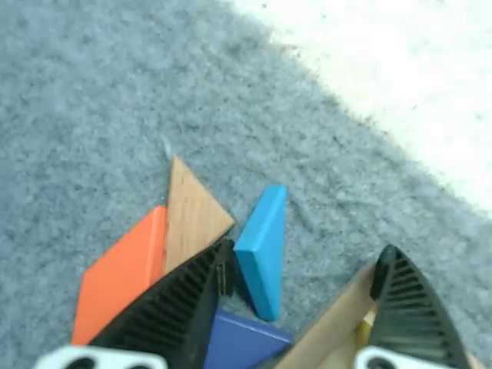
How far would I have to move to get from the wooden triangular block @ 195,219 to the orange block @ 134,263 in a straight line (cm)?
Straight line: 2.5 cm.
